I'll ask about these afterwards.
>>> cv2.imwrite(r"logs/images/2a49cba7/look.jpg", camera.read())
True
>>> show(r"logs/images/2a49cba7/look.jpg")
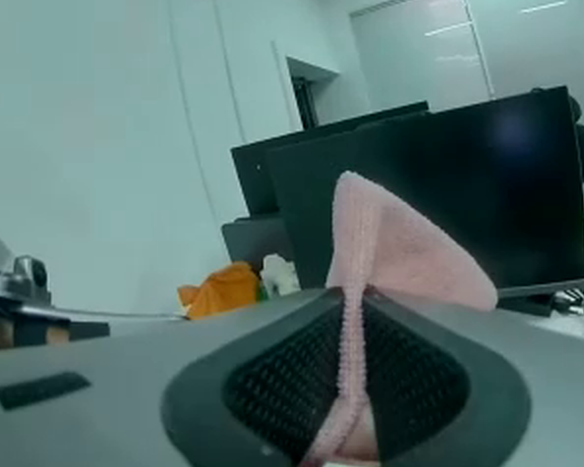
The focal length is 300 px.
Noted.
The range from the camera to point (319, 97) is two hundred eighty-four centimetres.
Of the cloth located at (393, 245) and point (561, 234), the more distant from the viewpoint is point (561, 234).
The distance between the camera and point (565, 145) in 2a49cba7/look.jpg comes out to twenty-nine centimetres.
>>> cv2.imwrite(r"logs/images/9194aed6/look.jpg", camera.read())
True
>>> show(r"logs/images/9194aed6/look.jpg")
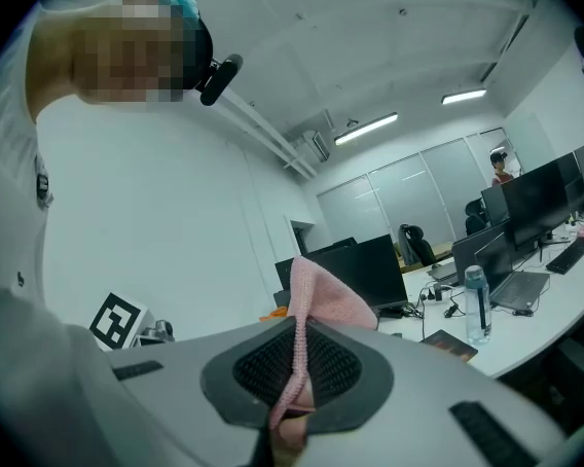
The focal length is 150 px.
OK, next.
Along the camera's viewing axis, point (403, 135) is two hundred forty-seven centimetres out.
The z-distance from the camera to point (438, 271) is eighty-six centimetres.
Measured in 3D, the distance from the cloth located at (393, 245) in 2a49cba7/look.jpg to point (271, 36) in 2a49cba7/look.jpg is two hundred two centimetres.
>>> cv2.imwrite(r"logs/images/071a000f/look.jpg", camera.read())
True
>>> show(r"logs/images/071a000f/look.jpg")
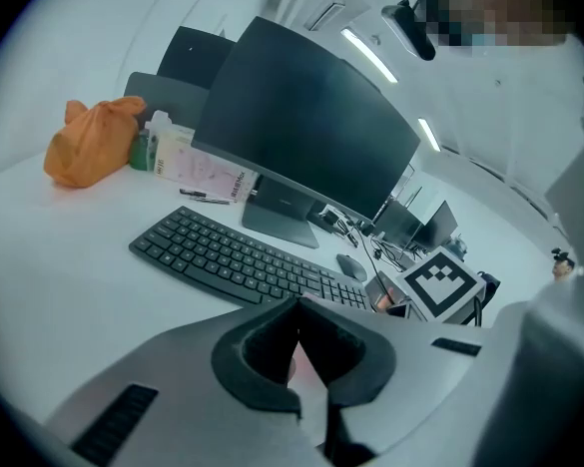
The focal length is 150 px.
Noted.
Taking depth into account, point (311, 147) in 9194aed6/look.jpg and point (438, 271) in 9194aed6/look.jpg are two hundred seventy-eight centimetres apart.
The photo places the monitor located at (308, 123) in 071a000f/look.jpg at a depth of twenty-eight centimetres.
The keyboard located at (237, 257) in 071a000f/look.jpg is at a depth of twenty-three centimetres.
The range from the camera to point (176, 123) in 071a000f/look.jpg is thirty centimetres.
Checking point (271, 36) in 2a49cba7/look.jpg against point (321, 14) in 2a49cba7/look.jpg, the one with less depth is point (271, 36) in 2a49cba7/look.jpg.
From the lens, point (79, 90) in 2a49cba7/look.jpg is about seventy-six centimetres away.
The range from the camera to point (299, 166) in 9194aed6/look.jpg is two hundred ninety-two centimetres.
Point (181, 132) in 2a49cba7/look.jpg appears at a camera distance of one hundred eleven centimetres.
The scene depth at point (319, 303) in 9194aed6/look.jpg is eleven centimetres.
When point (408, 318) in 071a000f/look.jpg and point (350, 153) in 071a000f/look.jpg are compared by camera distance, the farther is point (350, 153) in 071a000f/look.jpg.
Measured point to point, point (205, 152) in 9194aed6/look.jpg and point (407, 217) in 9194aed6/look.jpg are three hundred twenty-eight centimetres apart.
